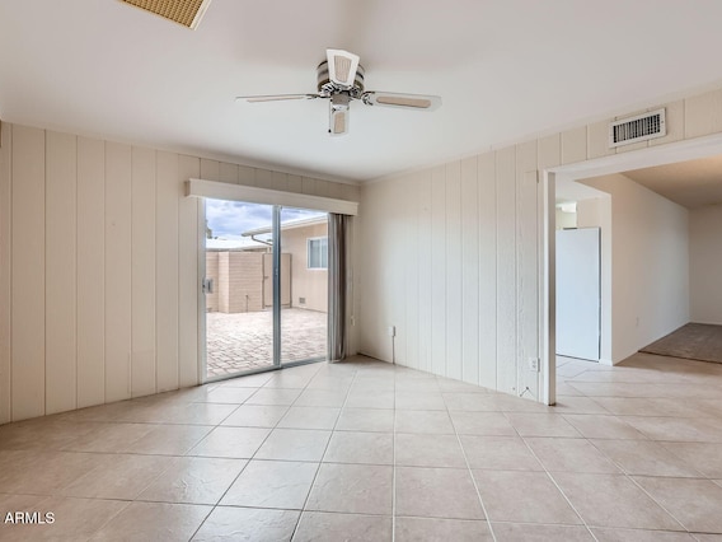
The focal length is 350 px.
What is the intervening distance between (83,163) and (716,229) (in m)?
10.7

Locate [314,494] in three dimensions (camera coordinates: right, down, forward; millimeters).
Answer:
(-254, 1236, 1962)

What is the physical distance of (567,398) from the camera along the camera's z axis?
10.9 ft

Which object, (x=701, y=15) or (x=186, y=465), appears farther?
(x=186, y=465)

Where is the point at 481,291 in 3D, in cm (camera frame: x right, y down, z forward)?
(126, 22, 364)

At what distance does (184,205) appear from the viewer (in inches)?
147

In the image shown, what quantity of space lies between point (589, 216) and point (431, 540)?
4.95 metres

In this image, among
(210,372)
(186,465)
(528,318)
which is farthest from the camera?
(210,372)

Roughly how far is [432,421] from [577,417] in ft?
4.02

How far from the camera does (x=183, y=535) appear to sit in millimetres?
1677

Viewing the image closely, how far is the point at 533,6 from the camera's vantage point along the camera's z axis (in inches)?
63.4

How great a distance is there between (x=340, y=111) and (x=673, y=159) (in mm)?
2597

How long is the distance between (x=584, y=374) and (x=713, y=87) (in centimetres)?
306

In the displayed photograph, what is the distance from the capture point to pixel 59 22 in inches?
69.5

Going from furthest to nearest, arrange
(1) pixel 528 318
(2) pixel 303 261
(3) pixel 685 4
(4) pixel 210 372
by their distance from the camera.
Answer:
(2) pixel 303 261 → (4) pixel 210 372 → (1) pixel 528 318 → (3) pixel 685 4

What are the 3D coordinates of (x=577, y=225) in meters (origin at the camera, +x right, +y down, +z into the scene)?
(3.24, -0.67, 5.16)

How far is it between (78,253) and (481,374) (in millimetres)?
3977

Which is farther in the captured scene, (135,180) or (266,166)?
(266,166)

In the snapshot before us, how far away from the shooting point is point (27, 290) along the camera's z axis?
2971 mm

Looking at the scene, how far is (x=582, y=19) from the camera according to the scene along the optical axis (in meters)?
1.69

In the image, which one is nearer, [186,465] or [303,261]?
[186,465]

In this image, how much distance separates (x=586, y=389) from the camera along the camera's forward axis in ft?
11.7

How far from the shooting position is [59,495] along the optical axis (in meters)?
1.98
